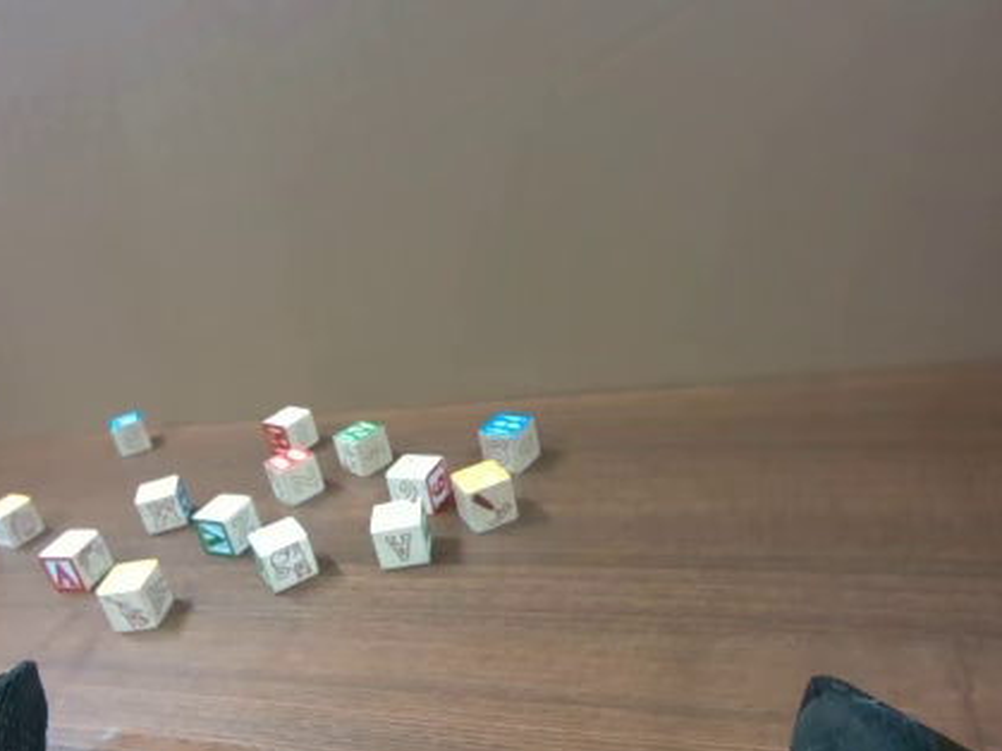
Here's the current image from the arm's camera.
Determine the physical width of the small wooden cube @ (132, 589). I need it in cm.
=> I'd estimate 3.9 centimetres.
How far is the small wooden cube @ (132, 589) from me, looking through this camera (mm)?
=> The depth is 450 millimetres.
